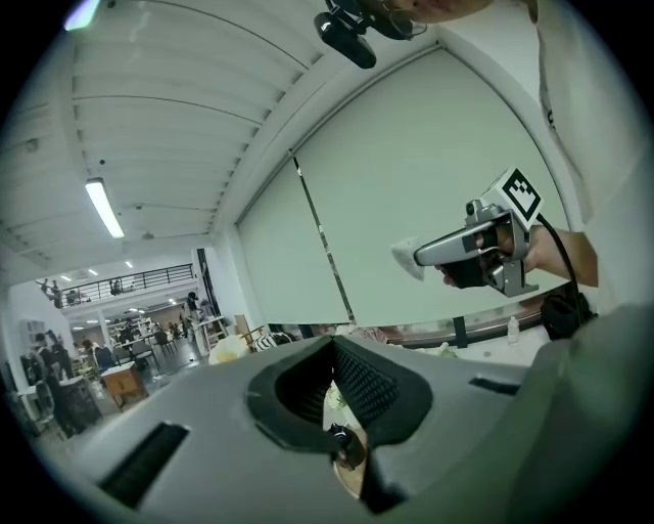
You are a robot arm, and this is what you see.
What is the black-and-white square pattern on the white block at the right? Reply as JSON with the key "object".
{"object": "fiducial marker"}
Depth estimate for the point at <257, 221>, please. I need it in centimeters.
205.4
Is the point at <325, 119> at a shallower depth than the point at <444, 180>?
No
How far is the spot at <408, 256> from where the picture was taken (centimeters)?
19.9
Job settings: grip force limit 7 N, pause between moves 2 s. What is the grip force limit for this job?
7 N
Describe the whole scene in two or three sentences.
A wide fisheye view shows a large white room with a ribbed ceiling and big pale panels along one wall. On the right, a person's hand holds a metal and black gripper device with something white at its tip. In the background on the left there are people, tables and chairs, with a railed upper level above.
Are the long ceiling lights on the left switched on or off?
Switched on
